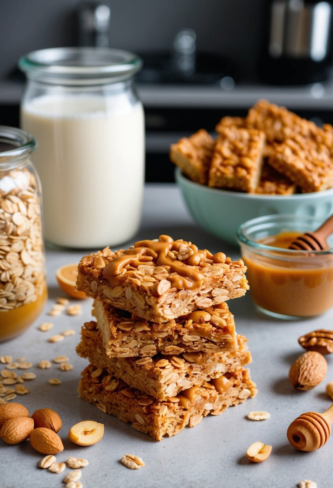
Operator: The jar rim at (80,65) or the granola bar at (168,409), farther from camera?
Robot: The jar rim is more distant.
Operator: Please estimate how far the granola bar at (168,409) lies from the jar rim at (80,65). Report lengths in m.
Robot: Just about 0.336 m.
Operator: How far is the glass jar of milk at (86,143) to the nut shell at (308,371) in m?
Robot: I'd say 0.239 m.
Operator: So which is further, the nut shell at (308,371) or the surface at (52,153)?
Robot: The surface at (52,153) is deeper.
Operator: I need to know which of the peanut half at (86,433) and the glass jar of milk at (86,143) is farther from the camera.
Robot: the glass jar of milk
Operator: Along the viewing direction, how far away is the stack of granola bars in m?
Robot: It's about 0.499 m away.
